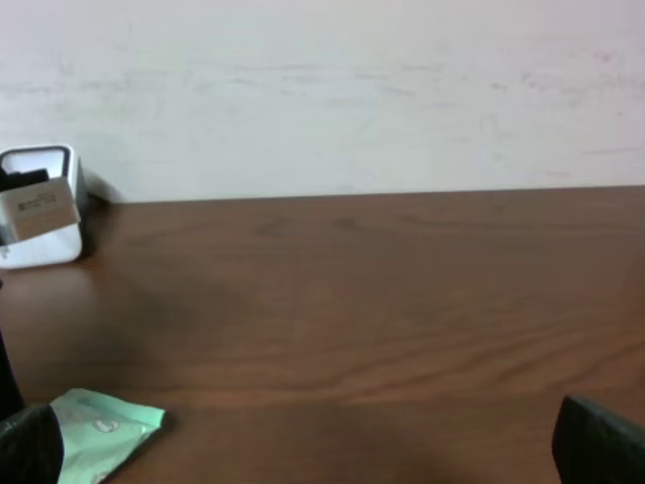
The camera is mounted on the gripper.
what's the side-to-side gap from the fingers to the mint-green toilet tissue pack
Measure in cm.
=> left: 10.8
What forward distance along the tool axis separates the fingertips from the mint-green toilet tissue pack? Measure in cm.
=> 13.5
